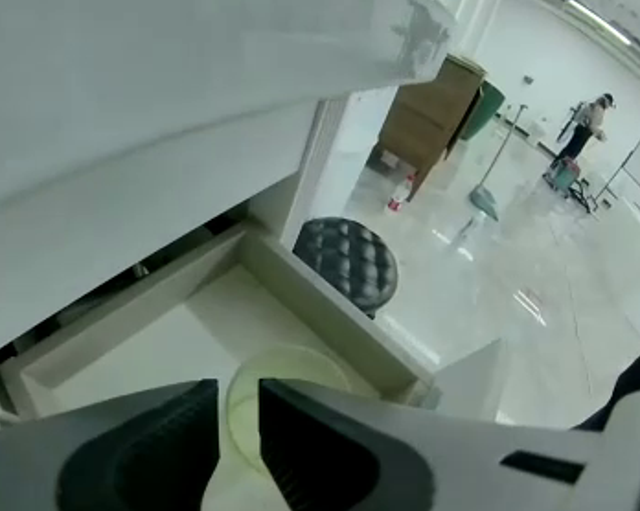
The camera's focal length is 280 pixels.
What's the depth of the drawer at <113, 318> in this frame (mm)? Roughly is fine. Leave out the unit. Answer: 158
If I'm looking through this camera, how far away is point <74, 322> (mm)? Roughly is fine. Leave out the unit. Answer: 137
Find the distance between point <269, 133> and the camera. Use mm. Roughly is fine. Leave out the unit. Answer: 153
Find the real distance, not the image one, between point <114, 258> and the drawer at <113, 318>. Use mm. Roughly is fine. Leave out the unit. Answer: 87
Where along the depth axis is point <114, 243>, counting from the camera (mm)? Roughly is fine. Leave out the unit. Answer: 99
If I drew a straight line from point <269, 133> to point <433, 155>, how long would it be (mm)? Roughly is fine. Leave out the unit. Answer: 1392
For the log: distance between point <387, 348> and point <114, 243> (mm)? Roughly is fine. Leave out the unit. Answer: 212
